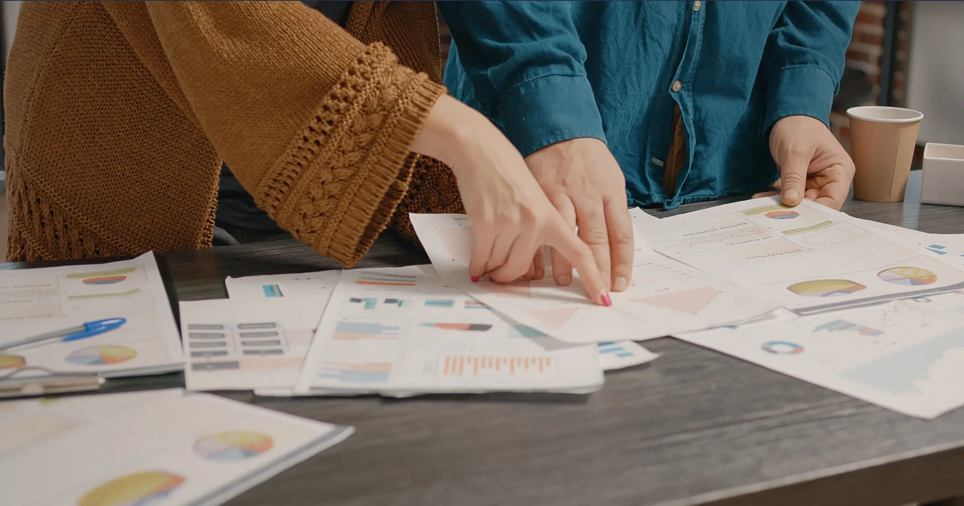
1. how big is the paper coffee cup at pixel <882, 150> lengthwise
Use a full sentence.
End to end, the paper coffee cup at pixel <882, 150> spans about 91 mm.
2. depth of the paper coffee cup at pixel <882, 150>
Use a full sentence.
Seen from the camera, the paper coffee cup at pixel <882, 150> lies at a depth of 1138 mm.
3. distance the paper coffee cup at pixel <882, 150> and the white document sheet at pixel <572, 307>
Use a full sentence.
The real-world distance between the paper coffee cup at pixel <882, 150> and the white document sheet at pixel <572, 307> is approximately 451 mm.
